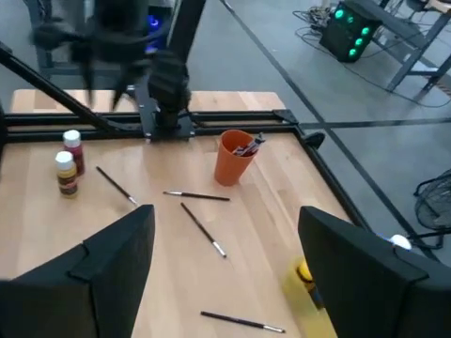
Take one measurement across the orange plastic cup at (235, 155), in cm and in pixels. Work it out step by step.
Real span ≈ 12.1 cm
Edge pixels: (230, 185), (240, 131)
Span in the image = sqrt((240 - 230)^2 + (185 - 131)^2) = 55 px
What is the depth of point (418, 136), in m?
2.664
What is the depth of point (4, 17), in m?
2.444
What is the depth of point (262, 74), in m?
2.842
